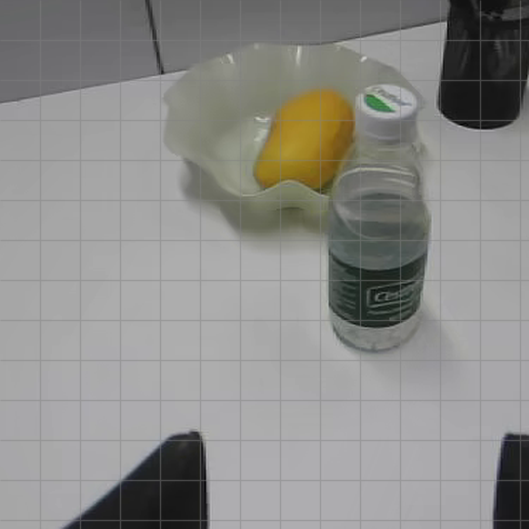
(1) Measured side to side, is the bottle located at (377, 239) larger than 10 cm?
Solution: no
